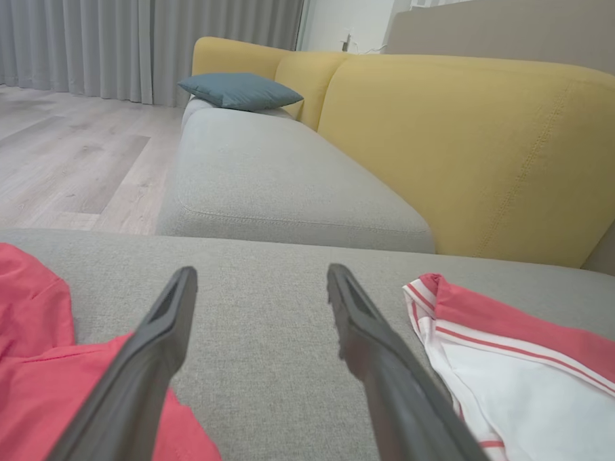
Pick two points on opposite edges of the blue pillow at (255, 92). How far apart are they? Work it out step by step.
Physical span ≈ 54.6 cm
Endpoints: (188, 92), (295, 92)
Span in pixels = 295 - 188 = 107 px
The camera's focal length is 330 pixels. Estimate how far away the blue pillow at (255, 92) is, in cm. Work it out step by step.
Distance = focal length * physical span / span in pixels = 330 * 54.6 / 107 = 168.4 cm
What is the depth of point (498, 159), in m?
0.60
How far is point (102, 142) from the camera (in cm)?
193.1
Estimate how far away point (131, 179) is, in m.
1.52
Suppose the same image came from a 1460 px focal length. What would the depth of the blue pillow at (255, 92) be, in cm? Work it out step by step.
Distance = focal length * physical span / span in pixels = 1460 * 54.6 / 107 = 745.0 cm
